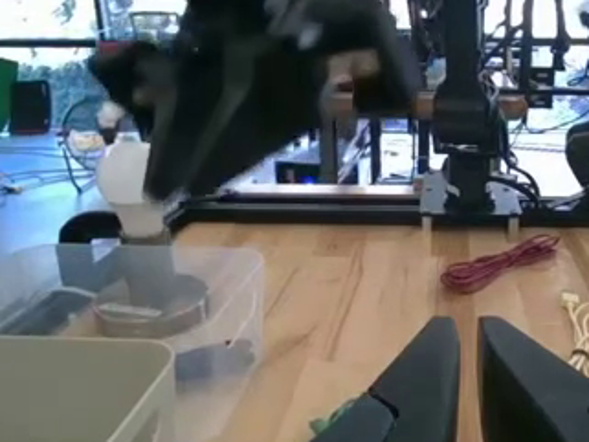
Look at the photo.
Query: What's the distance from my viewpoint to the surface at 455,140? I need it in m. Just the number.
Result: 0.685
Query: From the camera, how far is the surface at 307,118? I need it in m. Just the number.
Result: 0.299
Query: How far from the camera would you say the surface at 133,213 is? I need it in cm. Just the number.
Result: 51.6
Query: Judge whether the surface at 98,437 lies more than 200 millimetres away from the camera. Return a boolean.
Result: true
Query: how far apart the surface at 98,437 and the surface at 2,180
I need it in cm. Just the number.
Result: 442.9
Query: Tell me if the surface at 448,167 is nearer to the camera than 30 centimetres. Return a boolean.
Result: false
